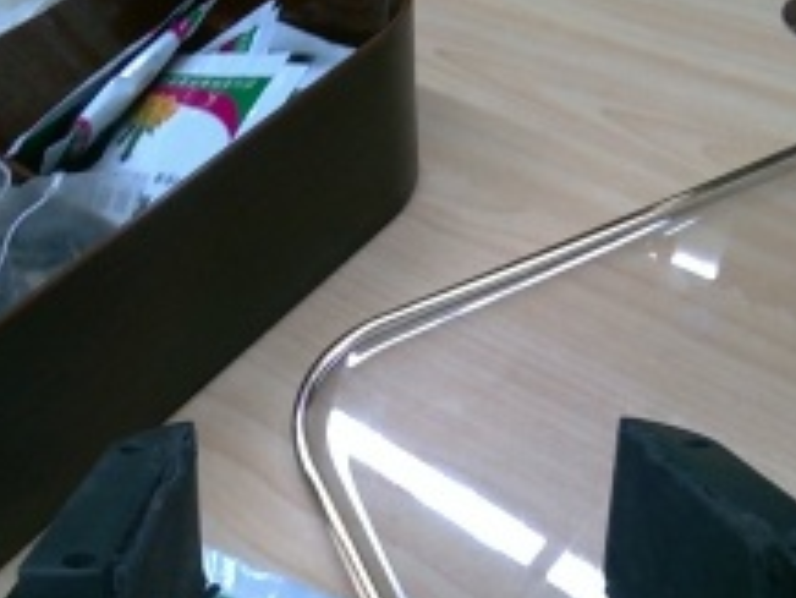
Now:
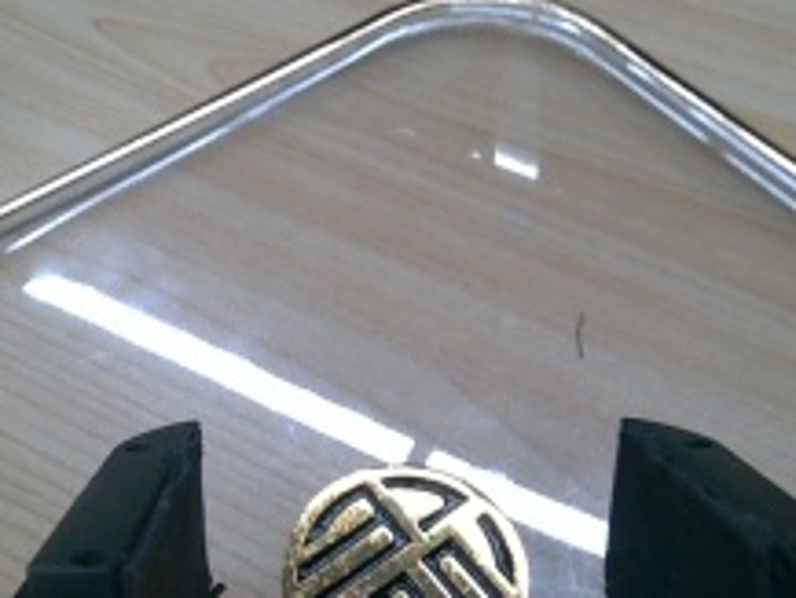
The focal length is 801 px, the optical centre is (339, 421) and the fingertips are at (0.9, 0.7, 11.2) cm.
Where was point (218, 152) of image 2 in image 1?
[728, 212]
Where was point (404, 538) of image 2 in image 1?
out of view
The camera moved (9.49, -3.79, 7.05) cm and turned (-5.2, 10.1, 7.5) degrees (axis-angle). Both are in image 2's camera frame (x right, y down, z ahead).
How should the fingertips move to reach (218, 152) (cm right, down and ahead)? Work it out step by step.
In image 1: (728, 212)
Lens distortion: small
Corrected for the turn = (728, 212) rotated by (5.2, -10.1, -7.5) degrees = (541, 109)
Shift in x = 541 - 218 = 323 px
Pixels from centre = 541 - 339 = 202 px
Depth = (focal length * move right - pixels from centre * move ahead) / shift = (801 * 9.49 - 202 * 7.05) / 323 = (7601.49 - 1424.1) / 323 = 6177.39 / 323 = 19.1 cm
Right of the camera = (x - centre x) * depth / focal length = (218 - 339) * 19.1 / 801 = -2.9 cm
Down from the camera = (y - centre y) * depth / focal length = (152 - 421) * 19.1 / 801 = -6.4 cm
From the fingertips = (right, down, depth) - fingertips = (-2.9, -6.4, 19.1) - (0.9, 0.7, 11.2) = (-3.8, -7.1, 7.9) cm
Would closing now pinch that exact spot? no
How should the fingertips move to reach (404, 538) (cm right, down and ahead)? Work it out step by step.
In image 1: out of view, so can't triangulate
Depth by eye ~ 9.2 cm
Right of the camera = (x - centre x) * depth / focal length = (404 - 339) * 9.2 / 801 = 0.7 cm
Down from the camera = (y - centre y) * depth / focal length = (538 - 421) * 9.2 / 801 = 1.3 cm
From the fingertips = (right, down, depth) - fingertips = (0.7, 1.3, 9.2) - (0.9, 0.7, 11.2) = (-0.2, 0.6, -2.0) cm
Would closing now pinch that exact spot? yes
